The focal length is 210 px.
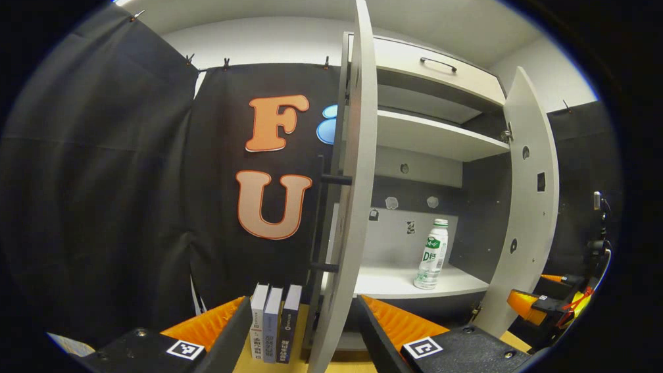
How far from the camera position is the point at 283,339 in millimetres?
391

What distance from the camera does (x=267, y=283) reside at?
0.856 m

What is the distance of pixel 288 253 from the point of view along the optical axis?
0.863 metres

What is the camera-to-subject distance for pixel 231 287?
33.25 inches

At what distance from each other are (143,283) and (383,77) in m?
1.194

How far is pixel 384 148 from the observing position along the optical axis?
0.709 meters

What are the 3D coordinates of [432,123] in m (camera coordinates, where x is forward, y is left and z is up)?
(0.451, -0.249, 0.175)

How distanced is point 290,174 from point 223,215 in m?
0.382

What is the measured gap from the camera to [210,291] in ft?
2.634

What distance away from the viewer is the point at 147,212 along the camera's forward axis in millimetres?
578

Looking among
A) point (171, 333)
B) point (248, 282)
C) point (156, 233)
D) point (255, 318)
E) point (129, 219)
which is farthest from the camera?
point (248, 282)

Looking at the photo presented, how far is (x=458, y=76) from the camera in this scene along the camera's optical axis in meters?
0.461

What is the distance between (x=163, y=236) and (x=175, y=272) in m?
0.211

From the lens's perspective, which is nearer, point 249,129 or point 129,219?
point 129,219

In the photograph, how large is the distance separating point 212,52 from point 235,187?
1094 millimetres

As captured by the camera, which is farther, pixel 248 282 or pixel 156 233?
pixel 248 282

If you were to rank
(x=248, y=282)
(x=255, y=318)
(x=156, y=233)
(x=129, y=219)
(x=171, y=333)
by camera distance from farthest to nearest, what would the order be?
1. (x=248, y=282)
2. (x=156, y=233)
3. (x=129, y=219)
4. (x=255, y=318)
5. (x=171, y=333)

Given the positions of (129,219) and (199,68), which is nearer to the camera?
(129,219)

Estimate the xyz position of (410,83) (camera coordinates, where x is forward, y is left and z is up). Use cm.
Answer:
(52.5, -24.2, 34.4)

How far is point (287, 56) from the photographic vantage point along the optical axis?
1012mm

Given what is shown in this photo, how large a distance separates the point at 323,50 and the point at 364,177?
126.7 centimetres

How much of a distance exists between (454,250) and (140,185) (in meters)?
1.238

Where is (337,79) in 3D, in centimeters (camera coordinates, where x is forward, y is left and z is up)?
(98.7, -4.7, 64.2)
